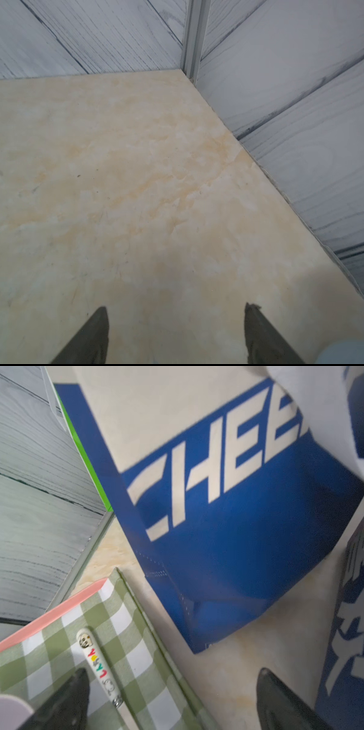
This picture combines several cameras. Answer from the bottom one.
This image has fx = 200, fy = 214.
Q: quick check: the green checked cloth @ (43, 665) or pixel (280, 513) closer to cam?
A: pixel (280, 513)
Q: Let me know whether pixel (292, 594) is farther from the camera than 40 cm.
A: No.
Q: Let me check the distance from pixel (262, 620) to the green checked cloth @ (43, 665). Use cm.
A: ~20.9 cm
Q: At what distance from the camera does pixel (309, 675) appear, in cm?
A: About 15.7 cm from the camera.
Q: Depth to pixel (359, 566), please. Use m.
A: About 0.168 m from the camera.
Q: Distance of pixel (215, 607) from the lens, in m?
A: The camera is 0.138 m from pixel (215, 607).
